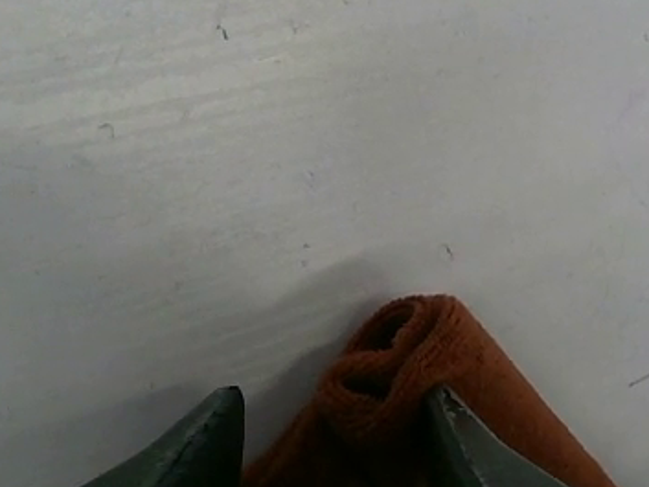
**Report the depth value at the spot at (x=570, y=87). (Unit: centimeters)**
19.4 cm

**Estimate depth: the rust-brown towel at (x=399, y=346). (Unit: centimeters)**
16.3 cm

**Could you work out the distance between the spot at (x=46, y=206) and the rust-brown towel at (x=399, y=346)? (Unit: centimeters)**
8.0 cm

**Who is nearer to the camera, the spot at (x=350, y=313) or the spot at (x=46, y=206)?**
the spot at (x=46, y=206)

